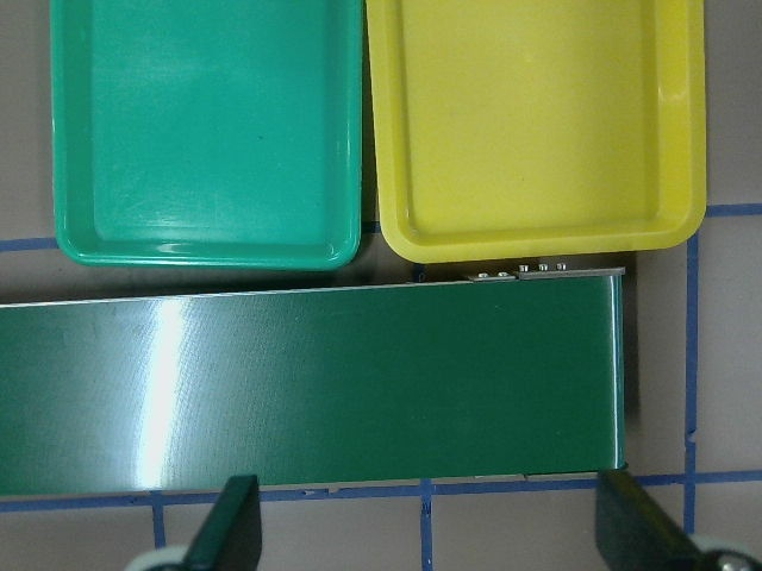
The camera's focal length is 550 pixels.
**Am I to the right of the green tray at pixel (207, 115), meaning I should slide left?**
yep

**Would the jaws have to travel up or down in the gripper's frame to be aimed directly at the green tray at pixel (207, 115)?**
up

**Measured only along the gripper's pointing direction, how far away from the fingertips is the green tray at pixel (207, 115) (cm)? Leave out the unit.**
32.6

